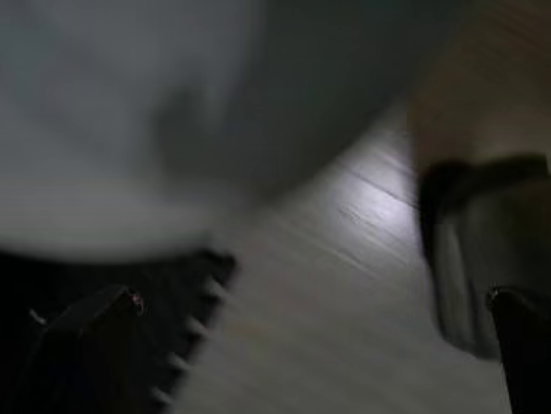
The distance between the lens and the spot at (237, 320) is 649mm.
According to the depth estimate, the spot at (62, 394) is 75mm from the camera.
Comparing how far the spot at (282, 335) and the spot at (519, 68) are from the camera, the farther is the spot at (282, 335).
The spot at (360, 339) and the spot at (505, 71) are 306mm apart.
